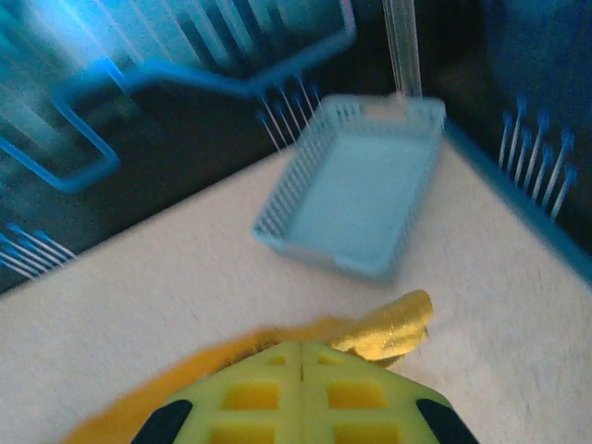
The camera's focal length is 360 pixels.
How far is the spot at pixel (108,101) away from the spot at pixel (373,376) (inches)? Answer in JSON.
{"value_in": 24.9}

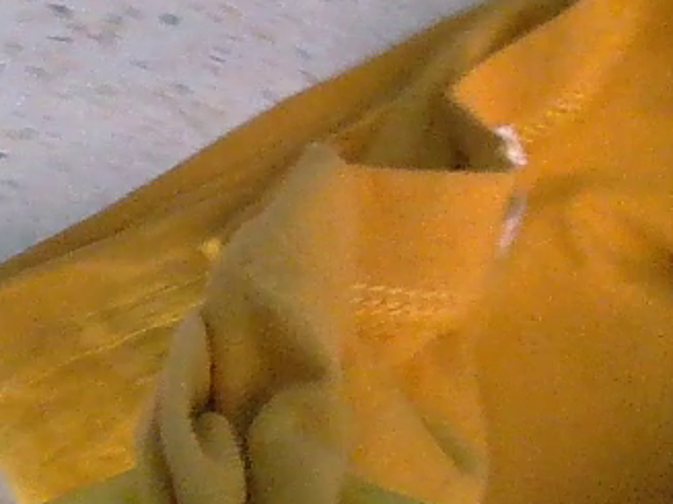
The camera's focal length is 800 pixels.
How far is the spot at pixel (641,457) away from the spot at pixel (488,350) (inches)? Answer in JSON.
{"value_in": 1.7}

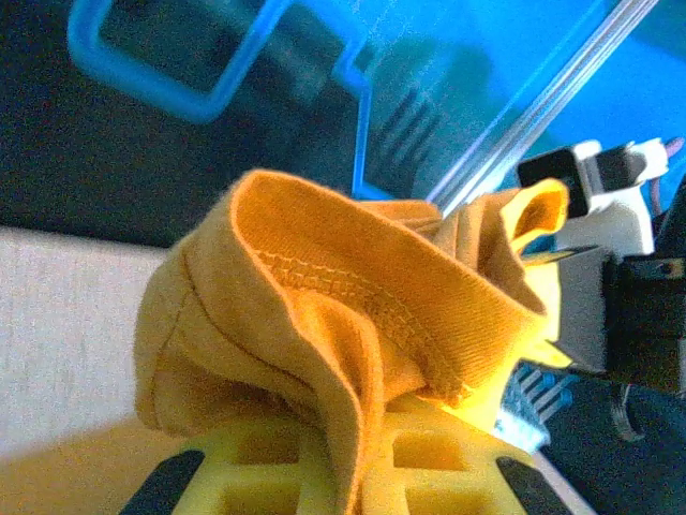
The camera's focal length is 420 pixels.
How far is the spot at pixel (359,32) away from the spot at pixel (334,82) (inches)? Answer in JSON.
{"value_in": 2.1}

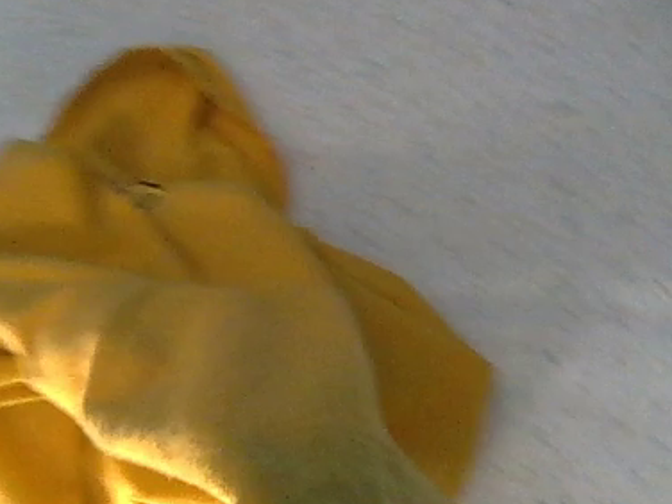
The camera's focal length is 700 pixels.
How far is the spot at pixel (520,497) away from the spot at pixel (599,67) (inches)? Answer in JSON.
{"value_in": 8.6}

